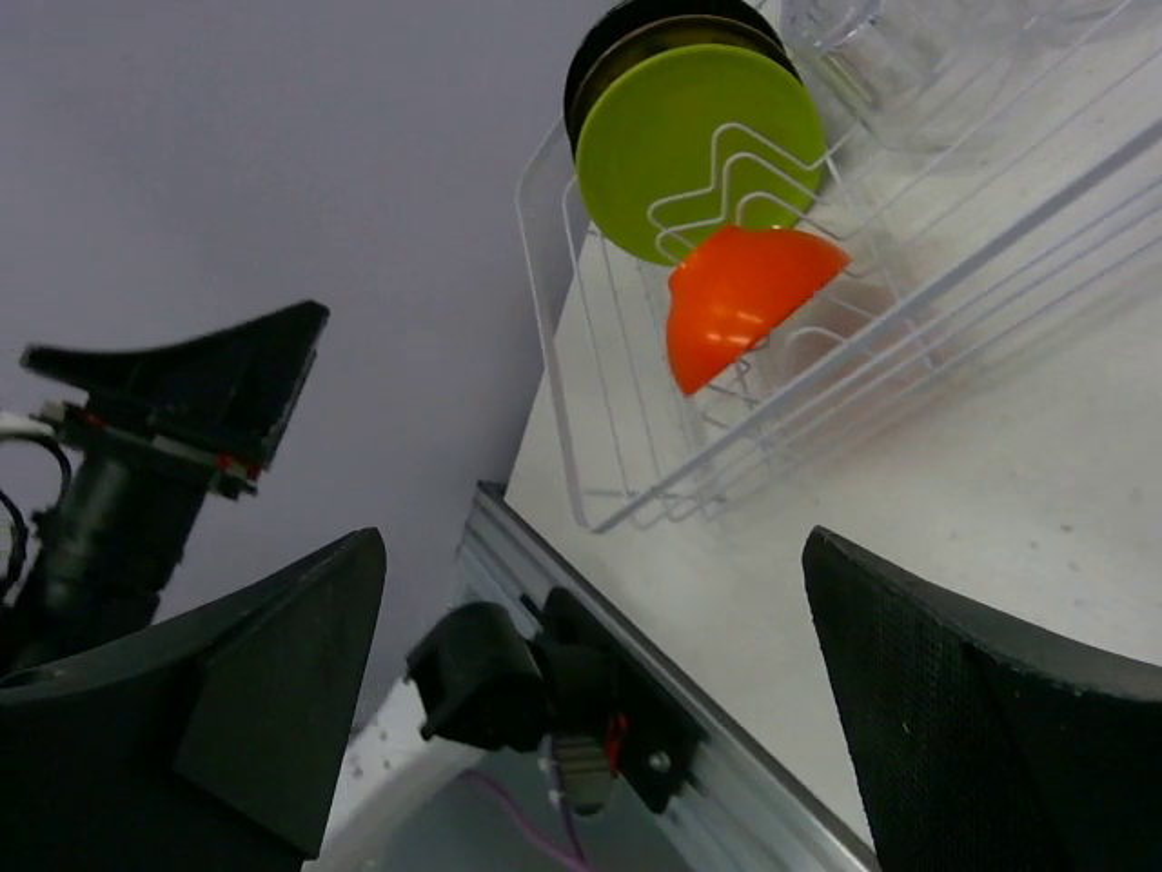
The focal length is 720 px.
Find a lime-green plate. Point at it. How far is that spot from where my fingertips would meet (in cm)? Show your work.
Where the fingertips would meet: pixel (588, 533), depth ≈ 14.9 cm
Lime-green plate: pixel (643, 146), depth ≈ 43.0 cm
Forward = object depth − fingertip depth = 43.0 − 14.9 = 28.1 cm
Right of the fingertips ≈ 3.0 cm
Down from the fingertips ≈ -20.0 cm
Straight-line distance = √(forward² + right² + down²) = √(28.1² + 3.0² + (-20.0)²) = 34.6 cm
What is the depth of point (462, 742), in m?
0.443
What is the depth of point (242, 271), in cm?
58.5
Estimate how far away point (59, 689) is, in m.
0.072
